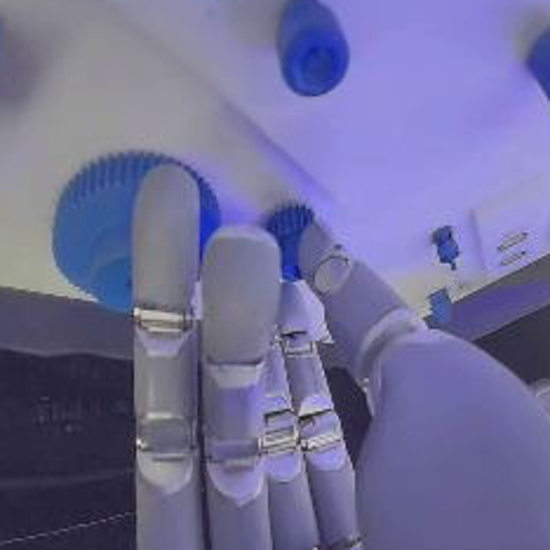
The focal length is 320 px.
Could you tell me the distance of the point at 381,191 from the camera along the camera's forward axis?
127 mm

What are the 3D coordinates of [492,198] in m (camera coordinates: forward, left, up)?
(0.149, -0.117, 0.040)

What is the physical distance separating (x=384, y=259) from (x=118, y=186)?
152 mm

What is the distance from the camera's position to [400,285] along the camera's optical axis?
233 millimetres

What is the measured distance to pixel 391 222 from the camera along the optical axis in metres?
0.159

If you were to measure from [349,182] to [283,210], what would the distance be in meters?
0.031

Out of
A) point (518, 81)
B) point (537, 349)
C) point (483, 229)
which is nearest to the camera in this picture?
point (518, 81)

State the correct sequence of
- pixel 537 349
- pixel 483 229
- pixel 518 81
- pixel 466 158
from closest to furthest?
pixel 518 81, pixel 466 158, pixel 483 229, pixel 537 349

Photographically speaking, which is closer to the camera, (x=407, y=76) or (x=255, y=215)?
(x=407, y=76)

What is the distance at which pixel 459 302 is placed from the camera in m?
0.317

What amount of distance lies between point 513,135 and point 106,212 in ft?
0.502

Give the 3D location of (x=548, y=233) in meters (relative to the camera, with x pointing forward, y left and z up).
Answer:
(0.194, -0.216, 0.039)

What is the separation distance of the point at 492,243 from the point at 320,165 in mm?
154

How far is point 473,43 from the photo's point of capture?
0.073 metres

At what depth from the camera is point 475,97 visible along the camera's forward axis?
90 mm

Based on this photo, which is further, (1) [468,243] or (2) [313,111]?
(1) [468,243]

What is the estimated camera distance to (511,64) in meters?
0.076

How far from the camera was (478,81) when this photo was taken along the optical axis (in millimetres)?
84

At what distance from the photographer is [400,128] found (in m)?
0.100

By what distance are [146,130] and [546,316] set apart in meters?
0.781

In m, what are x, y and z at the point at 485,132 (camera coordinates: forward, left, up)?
(0.105, -0.079, 0.050)

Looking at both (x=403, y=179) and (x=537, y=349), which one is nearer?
(x=403, y=179)
